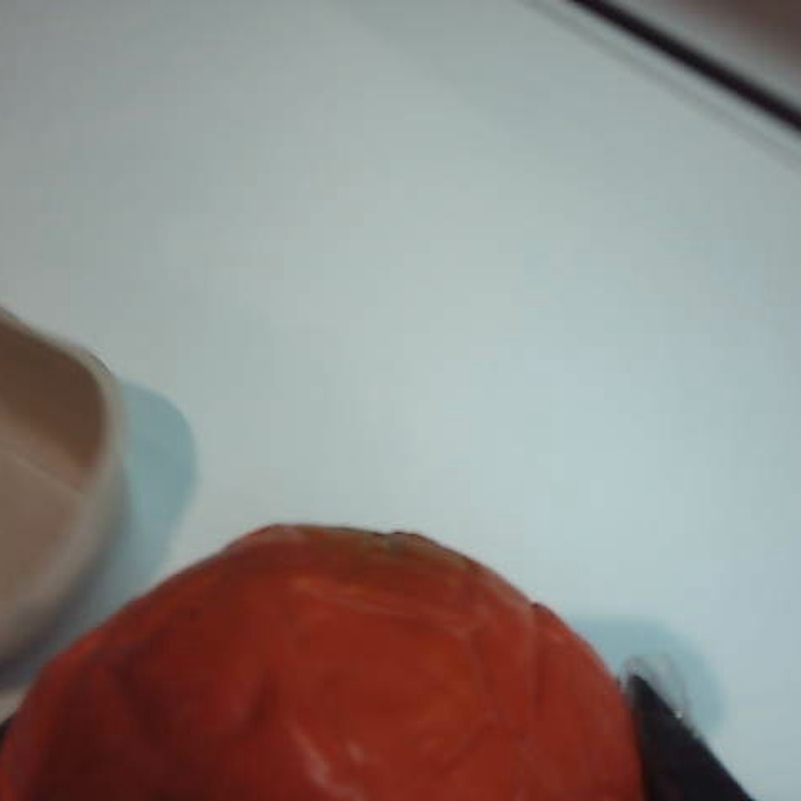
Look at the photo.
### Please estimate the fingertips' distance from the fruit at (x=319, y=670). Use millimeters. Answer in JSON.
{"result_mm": 31}

